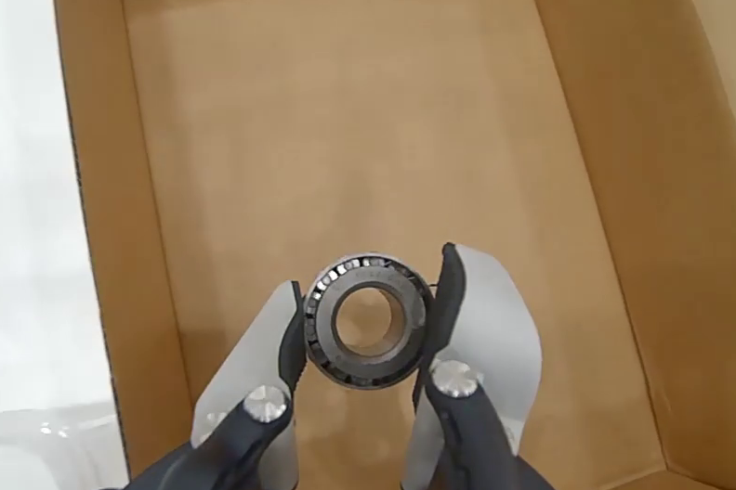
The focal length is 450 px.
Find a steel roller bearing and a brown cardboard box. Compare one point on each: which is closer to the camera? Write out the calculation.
Steel roller bearing: pixel (382, 364), depth ≈ 12.0 cm
Brown cardboard box: pixel (716, 208), depth ≈ 15.0 cm
Depths: 12.0 < 15.0
Closer to the camera: steel roller bearing
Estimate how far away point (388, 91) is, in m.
0.204
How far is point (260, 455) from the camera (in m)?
0.082
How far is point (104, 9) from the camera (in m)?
0.181
